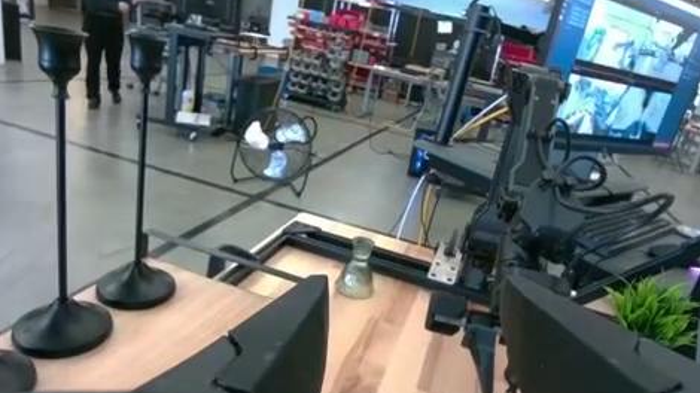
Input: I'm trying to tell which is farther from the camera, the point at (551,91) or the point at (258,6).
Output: point at (258,6)
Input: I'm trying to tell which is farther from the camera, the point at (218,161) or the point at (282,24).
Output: point at (282,24)
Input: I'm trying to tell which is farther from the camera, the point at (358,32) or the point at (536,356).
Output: point at (358,32)
